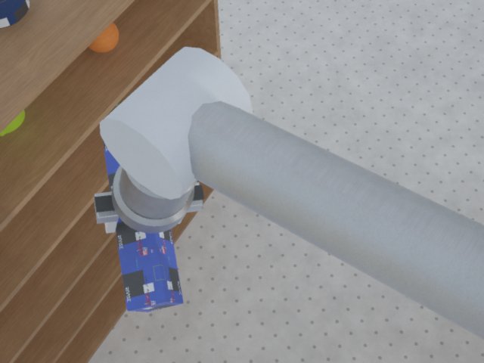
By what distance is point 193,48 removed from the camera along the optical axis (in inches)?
16.10

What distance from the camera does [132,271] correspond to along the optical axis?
0.599 m

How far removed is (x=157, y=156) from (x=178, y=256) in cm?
118.0

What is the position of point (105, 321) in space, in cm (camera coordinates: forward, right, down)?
(142.7, -32.2, 33.1)

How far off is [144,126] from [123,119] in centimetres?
1.5

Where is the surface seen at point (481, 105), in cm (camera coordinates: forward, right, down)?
(178.8, 70.7, -22.5)

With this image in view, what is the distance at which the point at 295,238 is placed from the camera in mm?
1556

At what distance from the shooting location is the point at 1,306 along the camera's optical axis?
0.974 metres

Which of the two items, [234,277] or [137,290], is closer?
[137,290]

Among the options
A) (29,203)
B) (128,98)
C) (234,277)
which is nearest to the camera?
(128,98)

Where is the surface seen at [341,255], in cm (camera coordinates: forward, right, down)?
(34.5, 5.7, 4.2)

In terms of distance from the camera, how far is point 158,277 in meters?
0.589

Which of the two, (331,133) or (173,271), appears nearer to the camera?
(173,271)

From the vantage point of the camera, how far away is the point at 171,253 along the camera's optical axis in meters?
0.627

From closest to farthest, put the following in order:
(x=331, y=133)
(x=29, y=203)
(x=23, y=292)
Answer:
1. (x=29, y=203)
2. (x=23, y=292)
3. (x=331, y=133)

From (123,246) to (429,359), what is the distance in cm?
100.8

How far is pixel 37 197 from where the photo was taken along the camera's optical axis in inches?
42.60

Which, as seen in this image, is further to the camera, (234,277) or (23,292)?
(234,277)

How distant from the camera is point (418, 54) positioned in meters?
1.904

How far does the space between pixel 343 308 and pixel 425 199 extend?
116.3 centimetres

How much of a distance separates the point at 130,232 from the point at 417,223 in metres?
0.355

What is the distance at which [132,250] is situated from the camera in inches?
23.78

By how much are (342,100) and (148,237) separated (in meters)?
1.299
